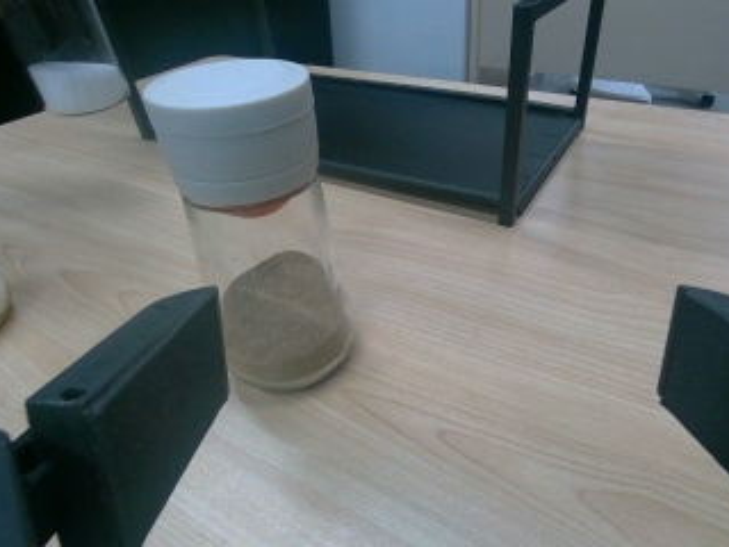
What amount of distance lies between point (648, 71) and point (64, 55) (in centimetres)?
157.4

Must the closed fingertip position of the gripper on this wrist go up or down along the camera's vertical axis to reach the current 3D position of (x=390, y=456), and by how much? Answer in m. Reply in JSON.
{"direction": "down", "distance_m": 0.080}

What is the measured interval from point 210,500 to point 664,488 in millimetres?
202

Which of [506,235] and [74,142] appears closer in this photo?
[506,235]

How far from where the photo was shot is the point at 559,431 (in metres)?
0.24

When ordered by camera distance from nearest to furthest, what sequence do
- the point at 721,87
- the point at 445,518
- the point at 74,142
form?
the point at 445,518
the point at 74,142
the point at 721,87

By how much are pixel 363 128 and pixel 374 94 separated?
11.9cm

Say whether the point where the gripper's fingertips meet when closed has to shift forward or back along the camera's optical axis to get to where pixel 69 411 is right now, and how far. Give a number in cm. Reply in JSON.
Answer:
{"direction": "back", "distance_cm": 5.0}

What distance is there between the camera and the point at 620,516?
20.4 centimetres

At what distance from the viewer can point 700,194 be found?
0.41m

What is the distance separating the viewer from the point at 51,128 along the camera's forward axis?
0.63m

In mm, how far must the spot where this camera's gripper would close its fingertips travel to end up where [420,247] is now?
262

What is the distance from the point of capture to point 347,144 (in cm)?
49.8

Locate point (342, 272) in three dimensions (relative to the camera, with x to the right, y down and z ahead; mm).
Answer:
(-15, -1, 358)

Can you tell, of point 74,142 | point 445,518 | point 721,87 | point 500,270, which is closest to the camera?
point 445,518

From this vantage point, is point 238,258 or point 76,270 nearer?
point 238,258

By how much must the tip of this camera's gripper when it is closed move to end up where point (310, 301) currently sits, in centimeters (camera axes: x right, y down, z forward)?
(-4.2, 0.7, 13.1)

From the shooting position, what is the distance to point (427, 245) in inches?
14.63

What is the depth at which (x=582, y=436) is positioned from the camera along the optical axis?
235 millimetres

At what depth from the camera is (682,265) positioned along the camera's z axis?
1.104ft

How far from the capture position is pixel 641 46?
141.5 centimetres

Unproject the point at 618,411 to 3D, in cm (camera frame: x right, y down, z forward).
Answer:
(13.1, 7.1, 24.5)

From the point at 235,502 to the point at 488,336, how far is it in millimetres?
162

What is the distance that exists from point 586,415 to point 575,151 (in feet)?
1.11

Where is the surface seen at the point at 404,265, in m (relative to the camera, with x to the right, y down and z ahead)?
(0.029, -0.006, 0.352)

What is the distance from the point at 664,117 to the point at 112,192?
1.995 feet
